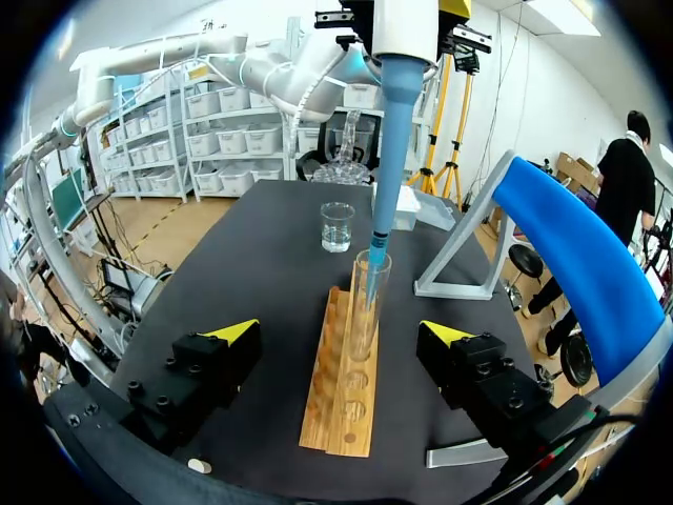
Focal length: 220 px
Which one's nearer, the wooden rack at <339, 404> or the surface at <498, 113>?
The wooden rack at <339, 404>.

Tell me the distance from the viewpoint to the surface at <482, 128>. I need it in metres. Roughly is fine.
Approximately 1.78 metres.

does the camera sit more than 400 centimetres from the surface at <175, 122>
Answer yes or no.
No.

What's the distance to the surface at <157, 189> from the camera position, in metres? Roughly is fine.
Approximately 2.05 metres.

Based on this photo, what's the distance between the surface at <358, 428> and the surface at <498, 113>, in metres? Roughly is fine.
Approximately 2.76 metres.

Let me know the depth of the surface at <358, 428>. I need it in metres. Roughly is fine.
Approximately 0.14 metres.

